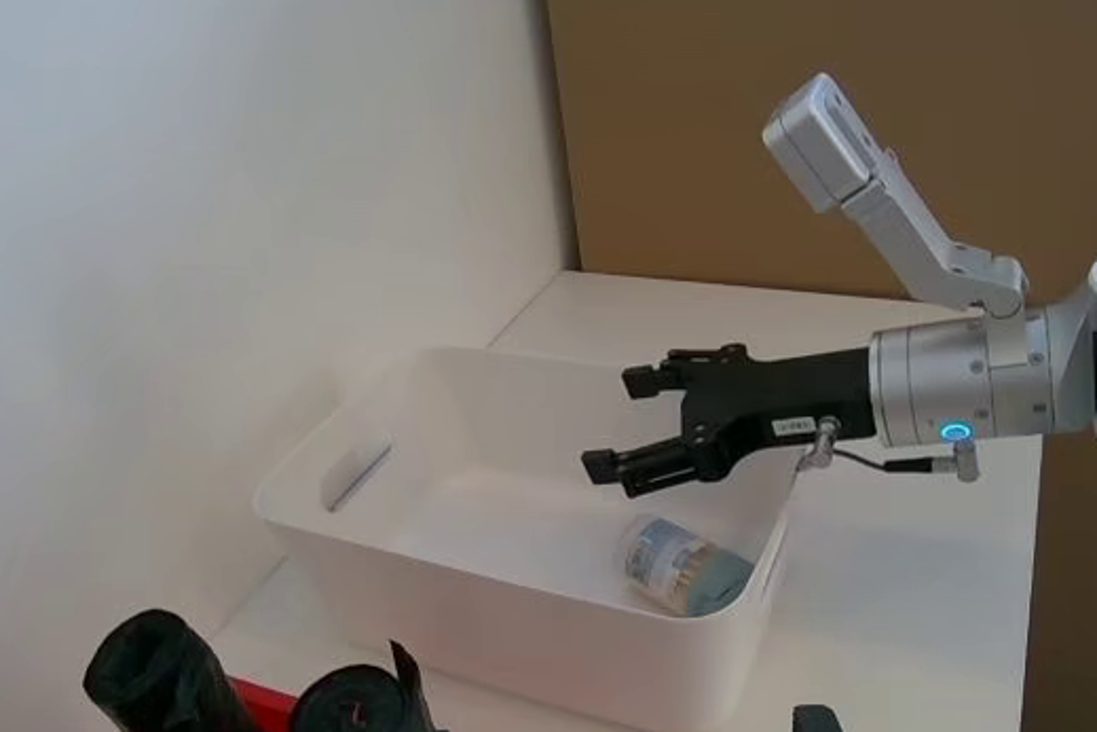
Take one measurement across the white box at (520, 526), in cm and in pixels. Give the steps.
Physical span: about 21.7 cm
Edges: (474, 680), (570, 362)
Span in the image = sqrt((570 - 474)^2 + (680 - 362)^2) = 332 px
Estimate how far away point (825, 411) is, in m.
0.403
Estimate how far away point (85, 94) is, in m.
0.433
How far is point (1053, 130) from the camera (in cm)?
67.4
